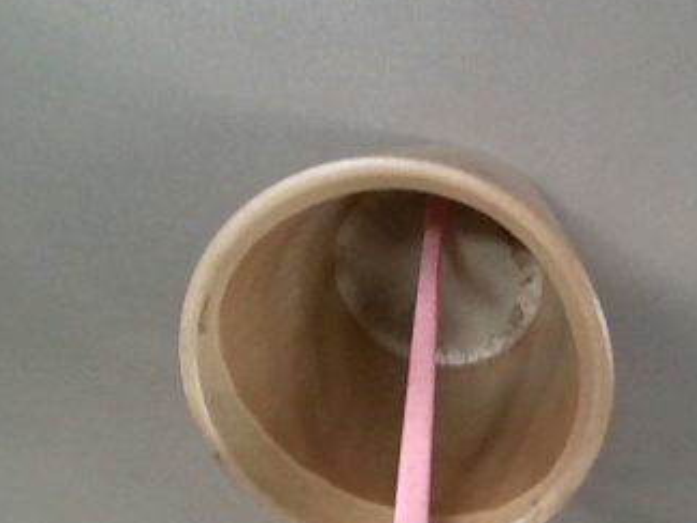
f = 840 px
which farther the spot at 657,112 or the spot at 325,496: spot at 657,112
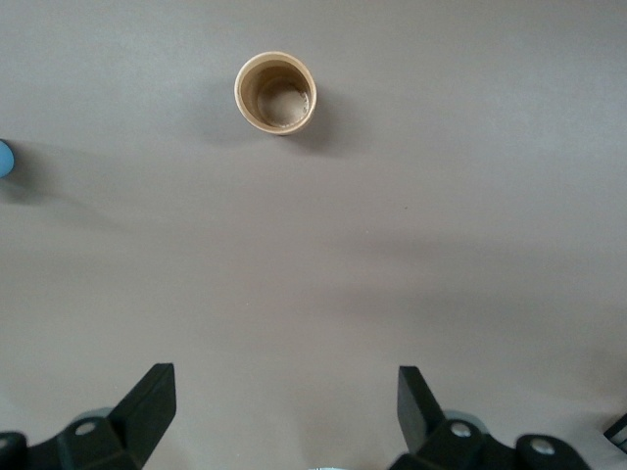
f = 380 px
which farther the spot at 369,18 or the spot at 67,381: spot at 67,381
